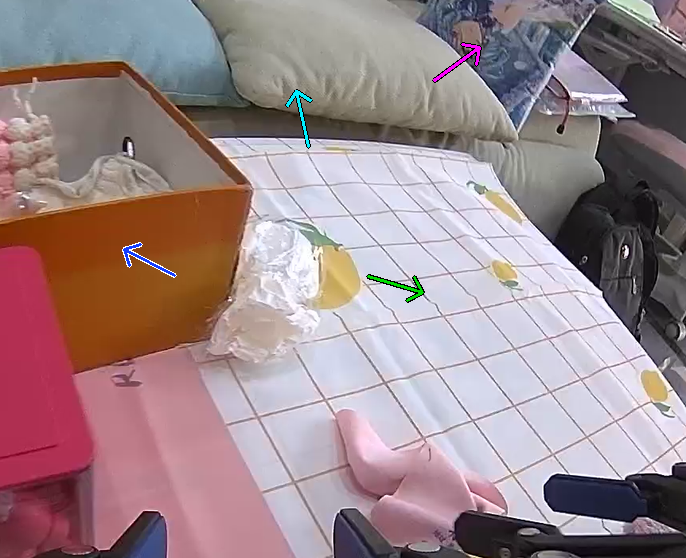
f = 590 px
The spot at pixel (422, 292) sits 51 cm from the camera.
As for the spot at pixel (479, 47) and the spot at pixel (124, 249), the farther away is the spot at pixel (479, 47).
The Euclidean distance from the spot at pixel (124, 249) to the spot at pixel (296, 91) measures 42 cm.
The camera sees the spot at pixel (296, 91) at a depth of 65 cm.
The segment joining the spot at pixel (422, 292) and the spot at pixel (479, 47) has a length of 65 cm.
